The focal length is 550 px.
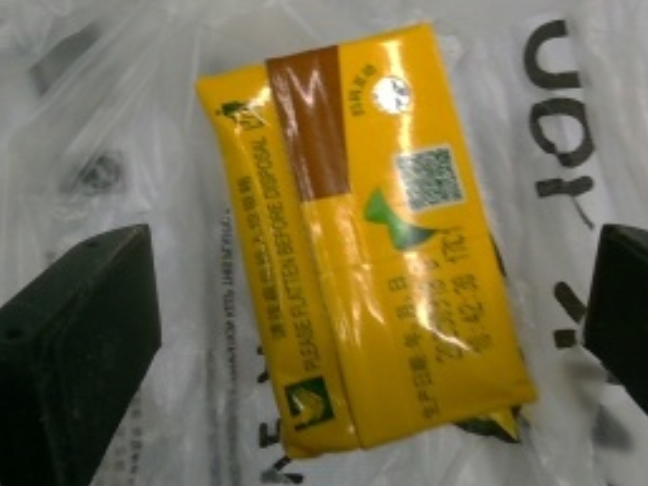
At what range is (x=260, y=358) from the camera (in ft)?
0.601

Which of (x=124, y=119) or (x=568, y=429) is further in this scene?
(x=124, y=119)

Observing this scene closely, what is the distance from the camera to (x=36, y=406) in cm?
6.7

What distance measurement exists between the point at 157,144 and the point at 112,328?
4.62 inches

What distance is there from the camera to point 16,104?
17.4cm

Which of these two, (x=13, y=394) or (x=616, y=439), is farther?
(x=616, y=439)

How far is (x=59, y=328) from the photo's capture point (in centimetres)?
7.1

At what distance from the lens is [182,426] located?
0.178 metres

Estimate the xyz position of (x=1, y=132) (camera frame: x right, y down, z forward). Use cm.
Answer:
(-10.3, -3.5, 17.7)

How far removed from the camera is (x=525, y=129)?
0.194 meters

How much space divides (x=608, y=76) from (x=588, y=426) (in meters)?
0.098

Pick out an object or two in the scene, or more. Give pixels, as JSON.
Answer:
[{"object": "yellow drink carton", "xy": [371, 237]}]

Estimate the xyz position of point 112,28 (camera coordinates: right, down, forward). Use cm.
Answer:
(-6.7, -6.8, 17.5)

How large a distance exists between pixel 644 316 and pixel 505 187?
0.382 ft

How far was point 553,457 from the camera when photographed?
0.166 meters

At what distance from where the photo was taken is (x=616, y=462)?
0.483ft

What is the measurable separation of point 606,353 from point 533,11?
146mm

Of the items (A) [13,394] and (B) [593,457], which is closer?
(A) [13,394]
